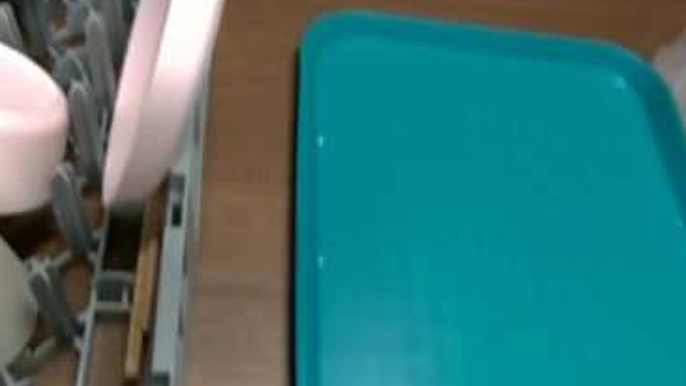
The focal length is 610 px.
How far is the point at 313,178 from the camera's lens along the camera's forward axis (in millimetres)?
414

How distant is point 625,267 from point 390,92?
205 millimetres

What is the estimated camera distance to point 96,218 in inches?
14.30

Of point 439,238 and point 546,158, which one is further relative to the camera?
point 546,158

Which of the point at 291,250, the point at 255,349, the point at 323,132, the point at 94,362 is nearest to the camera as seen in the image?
the point at 94,362

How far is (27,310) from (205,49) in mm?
154

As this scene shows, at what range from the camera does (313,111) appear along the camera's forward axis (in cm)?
44.7

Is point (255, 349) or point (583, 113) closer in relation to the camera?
point (255, 349)

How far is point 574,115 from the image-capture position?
1.672 feet

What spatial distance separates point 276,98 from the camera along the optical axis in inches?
17.82

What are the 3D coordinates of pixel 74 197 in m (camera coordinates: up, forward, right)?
(-0.002, 0.285, -0.132)

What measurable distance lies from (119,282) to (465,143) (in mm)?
270

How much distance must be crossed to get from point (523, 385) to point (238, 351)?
17.1 cm

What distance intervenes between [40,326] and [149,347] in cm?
6.2

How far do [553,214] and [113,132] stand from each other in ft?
1.002

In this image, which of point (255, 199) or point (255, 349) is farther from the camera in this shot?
point (255, 199)

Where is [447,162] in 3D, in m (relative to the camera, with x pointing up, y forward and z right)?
(0.022, 0.454, 0.073)

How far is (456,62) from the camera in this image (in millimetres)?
512

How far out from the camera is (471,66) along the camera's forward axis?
513mm

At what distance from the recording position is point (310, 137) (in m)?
0.432

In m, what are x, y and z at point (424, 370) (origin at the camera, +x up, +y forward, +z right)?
(-0.105, 0.363, 0.047)

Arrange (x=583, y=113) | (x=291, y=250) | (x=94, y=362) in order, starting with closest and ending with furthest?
1. (x=94, y=362)
2. (x=291, y=250)
3. (x=583, y=113)

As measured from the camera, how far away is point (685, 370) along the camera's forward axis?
40.6 cm
